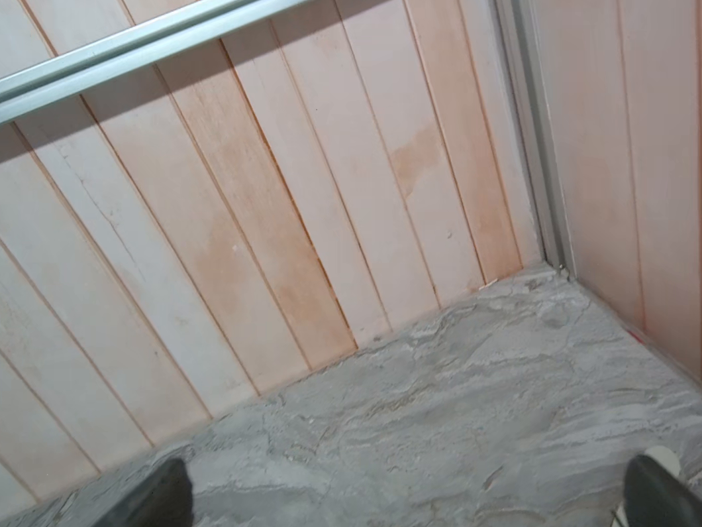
<question>ok so the point at (359, 38) and the point at (535, 205), which one is further away from the camera in this shot</question>
<answer>The point at (535, 205), it's more distant.</answer>
<question>I'd like the distance from the camera to the point at (617, 317). (in centimetres)</question>
<answer>It's 44.5 centimetres away.</answer>
<question>Let me know the depth of the point at (30, 49). (in centimetres)</question>
<answer>Depth: 44.5 centimetres.</answer>
<question>Distance from the point at (535, 205) to the point at (693, 286) in centimetres?</question>
<answer>approx 21.9 centimetres</answer>
<question>does the point at (446, 251) exceed 100 centimetres in distance from the camera
Return a boolean.</question>
<answer>False</answer>
<question>the point at (693, 286) or the point at (418, 404) nearer to camera</question>
<answer>The point at (693, 286).</answer>
